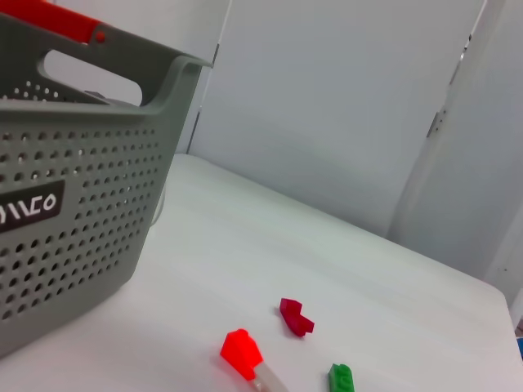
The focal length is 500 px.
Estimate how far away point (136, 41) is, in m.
0.42
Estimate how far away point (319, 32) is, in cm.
84.2
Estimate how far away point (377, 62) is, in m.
0.82
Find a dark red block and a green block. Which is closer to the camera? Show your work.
Dark red block: pixel (296, 317), depth ~ 44.6 cm
Green block: pixel (342, 378), depth ~ 37.6 cm
Comparison: 37.6 < 44.6
Answer: green block
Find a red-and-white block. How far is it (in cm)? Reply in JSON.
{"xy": [243, 354], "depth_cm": 35.6}
